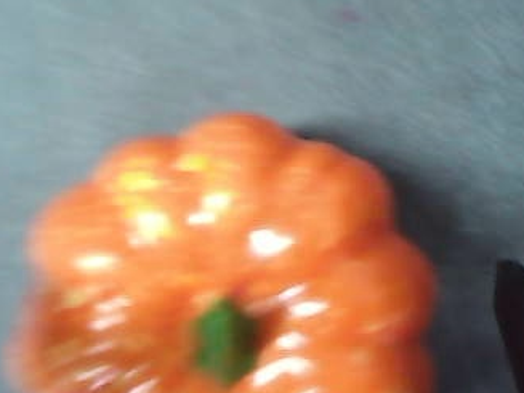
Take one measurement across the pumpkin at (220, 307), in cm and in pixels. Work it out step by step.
Actual span ≈ 7.8 cm
Edges: (26, 307), (431, 307)
Span in the image = 431 − 26 = 405 px
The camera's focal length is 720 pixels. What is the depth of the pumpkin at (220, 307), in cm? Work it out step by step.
Distance from the camera = focal length × actual span ÷ span in the image = 720 × 7.8 ÷ 405 = 13.9 cm
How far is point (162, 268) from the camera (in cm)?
13.2
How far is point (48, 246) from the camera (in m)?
0.142
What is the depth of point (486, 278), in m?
0.175
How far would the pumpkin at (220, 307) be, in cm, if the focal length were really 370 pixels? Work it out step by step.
Distance from the camera = focal length × actual span ÷ span in the image = 370 × 7.8 ÷ 405 = 7.1 cm
